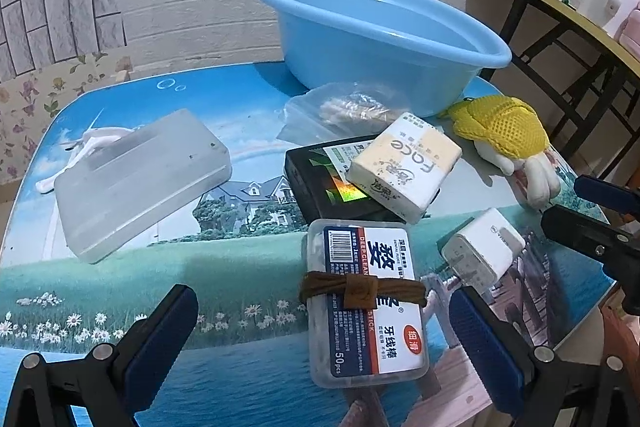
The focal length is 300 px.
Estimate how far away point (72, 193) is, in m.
0.134
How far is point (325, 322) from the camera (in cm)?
11.7
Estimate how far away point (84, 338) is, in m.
0.112
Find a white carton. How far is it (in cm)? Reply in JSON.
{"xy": [403, 170], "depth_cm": 15.9}
